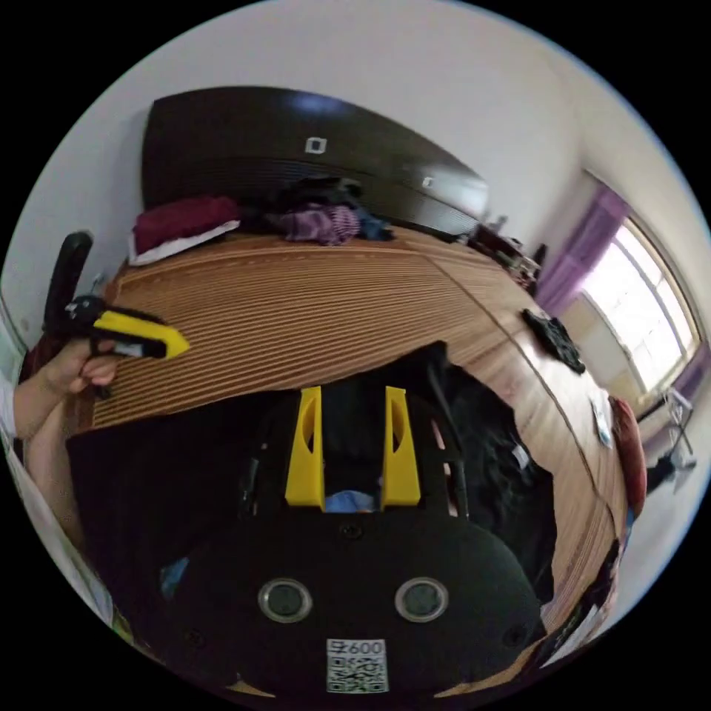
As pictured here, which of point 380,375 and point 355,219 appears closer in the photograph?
point 380,375

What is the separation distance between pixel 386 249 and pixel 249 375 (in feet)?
2.415

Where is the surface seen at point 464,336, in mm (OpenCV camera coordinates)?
(327, -80, 560)

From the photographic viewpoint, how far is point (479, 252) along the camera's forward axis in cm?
156.0

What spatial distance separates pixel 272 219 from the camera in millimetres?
648

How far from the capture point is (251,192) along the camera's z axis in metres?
0.713

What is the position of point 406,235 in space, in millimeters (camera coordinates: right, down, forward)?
(320, -766, 1090)

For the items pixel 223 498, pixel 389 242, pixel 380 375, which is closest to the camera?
pixel 223 498

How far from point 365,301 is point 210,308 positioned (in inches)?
14.48

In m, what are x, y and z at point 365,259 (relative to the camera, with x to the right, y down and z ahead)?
(0.041, -0.361, 0.669)

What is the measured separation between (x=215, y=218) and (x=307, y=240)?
32.5 cm

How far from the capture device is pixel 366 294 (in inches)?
21.24

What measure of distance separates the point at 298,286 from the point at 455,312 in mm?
490

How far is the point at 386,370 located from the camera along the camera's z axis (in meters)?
0.401

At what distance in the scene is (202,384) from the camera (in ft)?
0.938

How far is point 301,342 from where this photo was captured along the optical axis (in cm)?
38.9

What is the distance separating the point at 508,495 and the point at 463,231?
2.105m

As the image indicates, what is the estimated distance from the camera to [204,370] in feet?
0.985

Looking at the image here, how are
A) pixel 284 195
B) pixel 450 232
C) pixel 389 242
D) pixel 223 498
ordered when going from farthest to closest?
pixel 450 232, pixel 389 242, pixel 284 195, pixel 223 498

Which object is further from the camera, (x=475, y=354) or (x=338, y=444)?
(x=475, y=354)

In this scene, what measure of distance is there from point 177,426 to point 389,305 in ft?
1.742

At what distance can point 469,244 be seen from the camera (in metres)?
1.642

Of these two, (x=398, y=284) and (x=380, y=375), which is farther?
(x=398, y=284)
